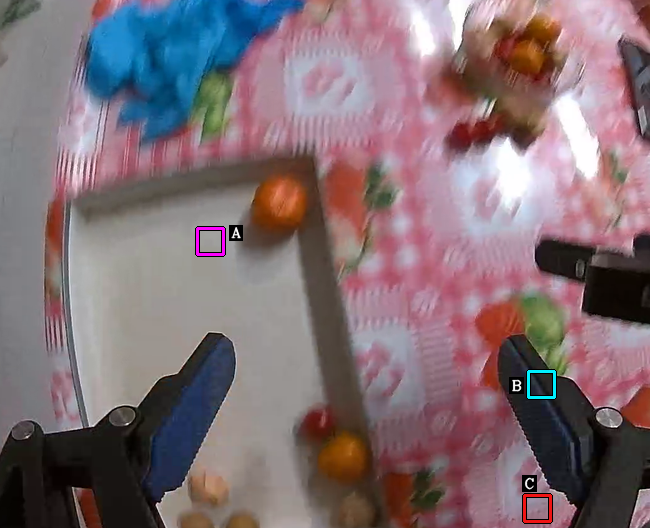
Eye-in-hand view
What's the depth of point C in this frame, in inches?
9.8
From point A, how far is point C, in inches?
14.0
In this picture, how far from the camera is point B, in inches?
3.2
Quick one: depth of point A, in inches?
11.1
